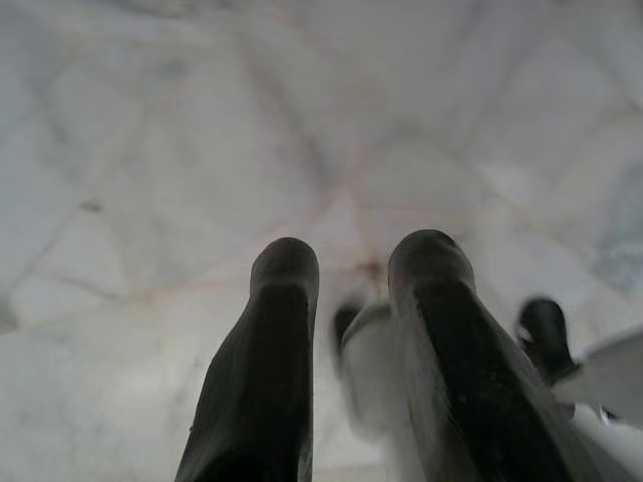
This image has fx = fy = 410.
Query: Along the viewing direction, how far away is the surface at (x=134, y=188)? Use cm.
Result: 62.0 centimetres
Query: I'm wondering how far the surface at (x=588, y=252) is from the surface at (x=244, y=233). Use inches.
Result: 20.7 inches
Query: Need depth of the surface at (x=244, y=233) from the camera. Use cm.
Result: 61.9 centimetres
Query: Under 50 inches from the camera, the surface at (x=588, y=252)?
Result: yes
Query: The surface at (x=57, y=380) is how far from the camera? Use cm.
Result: 62.5 centimetres
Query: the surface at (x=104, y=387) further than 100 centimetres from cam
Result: no
